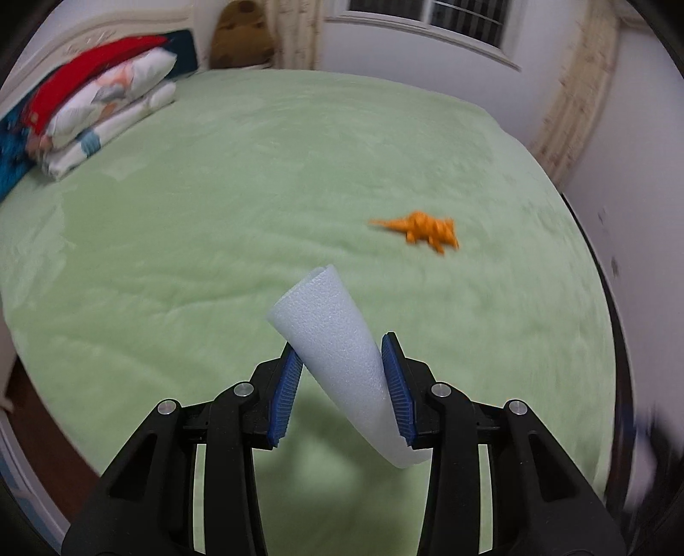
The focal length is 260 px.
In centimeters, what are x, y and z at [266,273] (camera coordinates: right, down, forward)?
(-8.2, -0.5, 26.8)

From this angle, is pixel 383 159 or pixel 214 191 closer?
pixel 214 191

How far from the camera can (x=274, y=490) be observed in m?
0.142

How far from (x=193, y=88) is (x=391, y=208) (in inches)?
54.12

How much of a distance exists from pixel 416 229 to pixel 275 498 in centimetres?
32.0

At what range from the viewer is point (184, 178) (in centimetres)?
38.1

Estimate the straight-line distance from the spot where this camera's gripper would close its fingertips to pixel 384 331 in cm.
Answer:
11.6

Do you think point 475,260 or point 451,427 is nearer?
point 451,427

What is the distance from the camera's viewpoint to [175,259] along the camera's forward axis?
26.7 centimetres

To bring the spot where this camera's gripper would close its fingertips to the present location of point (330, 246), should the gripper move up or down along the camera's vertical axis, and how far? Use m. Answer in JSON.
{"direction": "up", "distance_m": 0.072}

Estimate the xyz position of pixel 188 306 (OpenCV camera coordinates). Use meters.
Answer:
(-0.157, 0.028, 0.232)

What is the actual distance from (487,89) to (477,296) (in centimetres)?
206.8

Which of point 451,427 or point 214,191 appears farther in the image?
point 214,191

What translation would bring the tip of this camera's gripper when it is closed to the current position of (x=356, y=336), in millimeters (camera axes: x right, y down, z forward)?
(5, -12, -27)

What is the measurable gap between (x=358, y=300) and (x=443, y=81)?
2.091 metres

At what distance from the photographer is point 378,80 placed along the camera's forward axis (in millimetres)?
1077

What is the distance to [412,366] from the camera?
0.305ft

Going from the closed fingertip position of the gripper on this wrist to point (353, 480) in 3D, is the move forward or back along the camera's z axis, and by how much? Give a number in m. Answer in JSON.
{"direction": "forward", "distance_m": 0.022}

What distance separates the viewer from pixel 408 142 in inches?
21.01

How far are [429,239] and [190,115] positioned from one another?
848 mm

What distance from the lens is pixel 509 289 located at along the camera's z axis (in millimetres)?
288

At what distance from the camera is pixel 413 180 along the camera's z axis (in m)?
0.424

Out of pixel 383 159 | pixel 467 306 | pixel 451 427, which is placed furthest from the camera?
pixel 383 159

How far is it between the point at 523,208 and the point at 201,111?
0.952m

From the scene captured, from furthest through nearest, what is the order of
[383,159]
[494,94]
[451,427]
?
[494,94], [383,159], [451,427]

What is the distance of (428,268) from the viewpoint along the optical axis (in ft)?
0.967

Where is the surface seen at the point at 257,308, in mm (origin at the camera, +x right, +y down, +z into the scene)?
(-82, 29, 241)
